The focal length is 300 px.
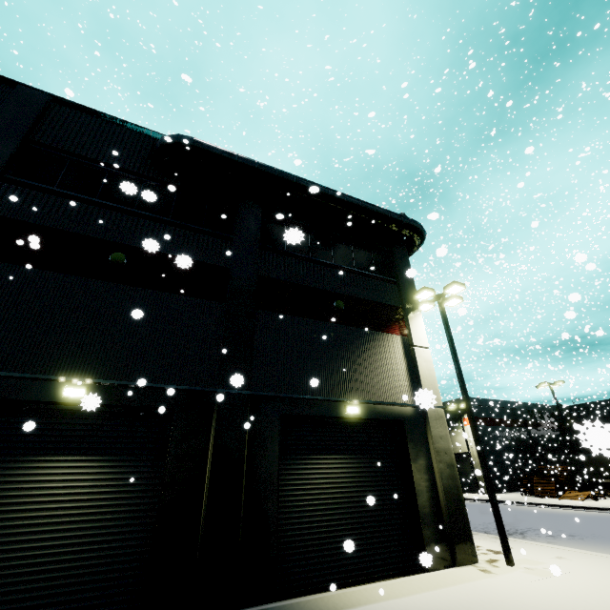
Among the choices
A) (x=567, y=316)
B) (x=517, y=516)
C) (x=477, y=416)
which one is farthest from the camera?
(x=477, y=416)

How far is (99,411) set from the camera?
26.3 feet

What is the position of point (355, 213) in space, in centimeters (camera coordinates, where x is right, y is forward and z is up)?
(235, 1432, 427)

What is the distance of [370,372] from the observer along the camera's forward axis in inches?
465

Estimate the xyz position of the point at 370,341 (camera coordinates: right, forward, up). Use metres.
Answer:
(2.67, 12.49, -1.50)

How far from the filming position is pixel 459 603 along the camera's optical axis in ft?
23.0

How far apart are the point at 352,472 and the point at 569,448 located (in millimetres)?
52976

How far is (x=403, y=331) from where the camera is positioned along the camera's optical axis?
1359cm

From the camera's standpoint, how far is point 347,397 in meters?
10.9

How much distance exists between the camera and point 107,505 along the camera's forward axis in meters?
7.22

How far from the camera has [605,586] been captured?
7809 millimetres

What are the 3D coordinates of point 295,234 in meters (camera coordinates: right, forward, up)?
(-0.06, 2.07, 0.48)

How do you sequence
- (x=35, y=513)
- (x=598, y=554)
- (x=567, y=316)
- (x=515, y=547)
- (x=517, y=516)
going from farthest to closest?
(x=517, y=516) → (x=515, y=547) → (x=598, y=554) → (x=35, y=513) → (x=567, y=316)

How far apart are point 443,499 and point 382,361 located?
504 centimetres

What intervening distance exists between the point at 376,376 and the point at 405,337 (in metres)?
2.67

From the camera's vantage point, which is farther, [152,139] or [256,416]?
[152,139]

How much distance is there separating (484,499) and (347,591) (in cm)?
2929

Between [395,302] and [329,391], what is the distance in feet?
18.9

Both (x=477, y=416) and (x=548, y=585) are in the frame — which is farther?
(x=477, y=416)

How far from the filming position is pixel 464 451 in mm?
39031

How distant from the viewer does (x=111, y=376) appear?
26.7 ft

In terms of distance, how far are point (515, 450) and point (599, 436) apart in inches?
1957

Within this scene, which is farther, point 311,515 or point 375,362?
point 375,362
